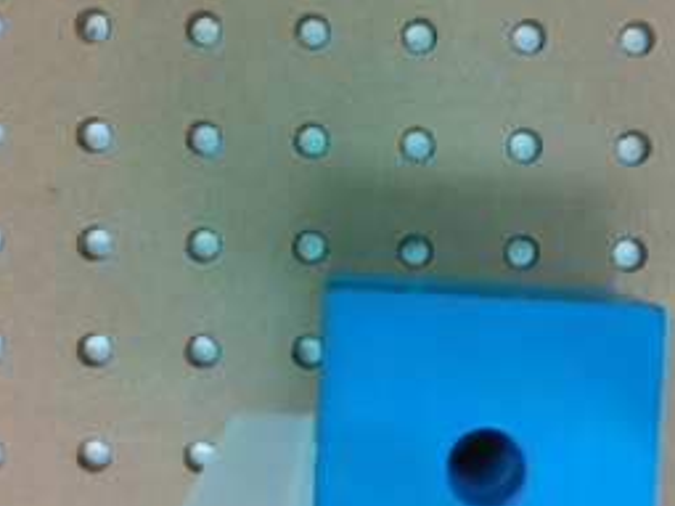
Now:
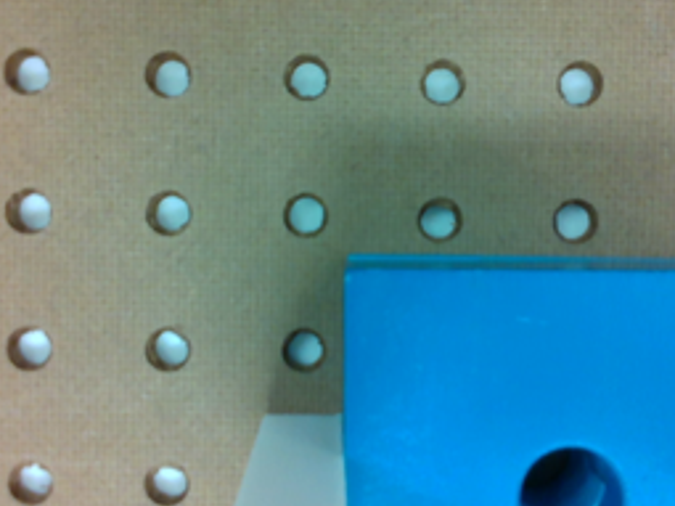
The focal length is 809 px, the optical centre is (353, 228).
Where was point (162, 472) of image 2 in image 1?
[197, 447]
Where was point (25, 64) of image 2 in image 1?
[91, 129]
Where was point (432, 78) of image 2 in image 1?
[410, 139]
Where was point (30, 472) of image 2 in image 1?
[93, 447]
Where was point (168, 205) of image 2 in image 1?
[202, 238]
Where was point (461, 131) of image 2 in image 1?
[432, 181]
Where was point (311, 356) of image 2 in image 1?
[314, 356]
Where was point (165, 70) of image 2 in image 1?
[200, 133]
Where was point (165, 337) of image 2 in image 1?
[199, 341]
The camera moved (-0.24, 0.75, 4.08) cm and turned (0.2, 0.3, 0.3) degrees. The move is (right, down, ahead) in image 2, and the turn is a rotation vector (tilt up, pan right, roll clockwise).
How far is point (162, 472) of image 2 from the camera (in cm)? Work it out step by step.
Same point in image 1: (197, 447)
Lens distortion: small
Corrected for the turn = (197, 447) rotated by (-0.2, -0.3, -0.3) degrees = (194, 451)
Parallax in x = 194 - 162 = 32 px
Pixels from centre = 194 - 353 = -159 px
Depth = (focal length × move right - pixels from centre × move ahead) / parallax = (809 × (-0.24) - (-159) × 4.08) / 32 = (-194.16 - (-648.72)) / 32 = 454.56 / 32 = 14.2 cm
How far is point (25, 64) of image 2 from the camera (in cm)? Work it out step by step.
Same point in image 1: (91, 129)
Lens distortion: small
Corrected for the turn = (91, 129) rotated by (-0.2, -0.3, -0.3) degrees = (86, 133)
Parallax in y = 133 - 64 = 69 px
Pixels from centre = 133 - 228 = -95 px
Depth = (focal length × move down - pixels from centre × move ahead) / parallax = (809 × 0.75 - (-95) × 4.08) / 69 = (606.75 - (-387.6)) / 69 = 994.35 / 69 = 14.4 cm
